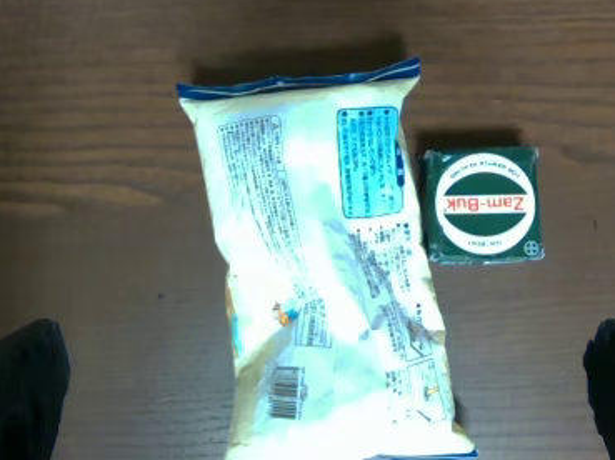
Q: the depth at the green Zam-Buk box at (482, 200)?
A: About 298 mm from the camera.
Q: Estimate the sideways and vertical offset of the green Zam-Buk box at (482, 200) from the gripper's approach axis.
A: The gripper should go 88 mm right and 79 mm down.
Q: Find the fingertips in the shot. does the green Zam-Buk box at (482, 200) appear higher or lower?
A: The green Zam-Buk box at (482, 200) is higher in the shot.
